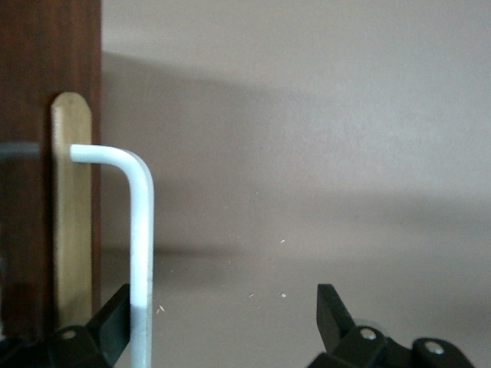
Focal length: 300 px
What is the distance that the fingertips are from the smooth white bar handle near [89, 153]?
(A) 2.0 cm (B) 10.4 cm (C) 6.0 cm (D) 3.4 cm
(B) 10.4 cm
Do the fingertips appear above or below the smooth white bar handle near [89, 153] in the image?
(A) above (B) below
(B) below
